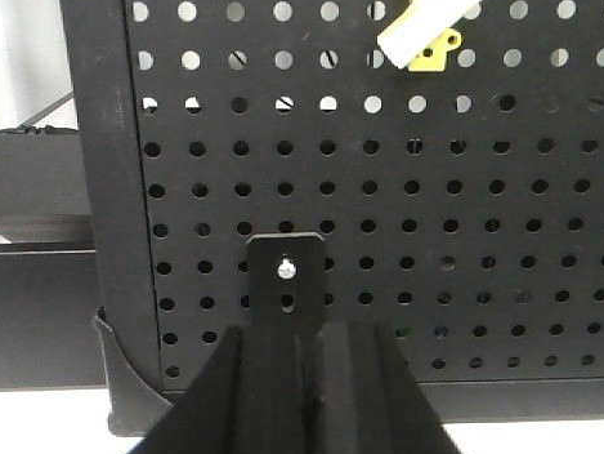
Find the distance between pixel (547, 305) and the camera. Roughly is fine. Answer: 26 cm
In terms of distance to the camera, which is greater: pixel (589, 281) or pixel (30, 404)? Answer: pixel (30, 404)
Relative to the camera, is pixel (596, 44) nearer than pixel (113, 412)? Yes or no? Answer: yes
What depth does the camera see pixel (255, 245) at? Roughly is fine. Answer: 24 cm
